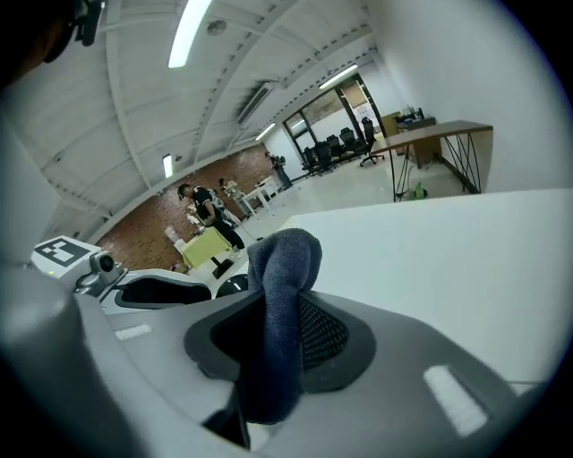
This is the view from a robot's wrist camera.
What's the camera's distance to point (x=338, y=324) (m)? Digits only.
0.07
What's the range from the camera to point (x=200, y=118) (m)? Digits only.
2.28
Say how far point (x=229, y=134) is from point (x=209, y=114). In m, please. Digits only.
1.50
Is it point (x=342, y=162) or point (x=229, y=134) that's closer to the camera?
point (x=229, y=134)
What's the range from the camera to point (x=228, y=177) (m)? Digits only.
4.66
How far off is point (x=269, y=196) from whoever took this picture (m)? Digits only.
5.06
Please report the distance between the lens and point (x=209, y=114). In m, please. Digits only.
2.17
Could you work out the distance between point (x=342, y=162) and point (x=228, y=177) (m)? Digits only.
4.14
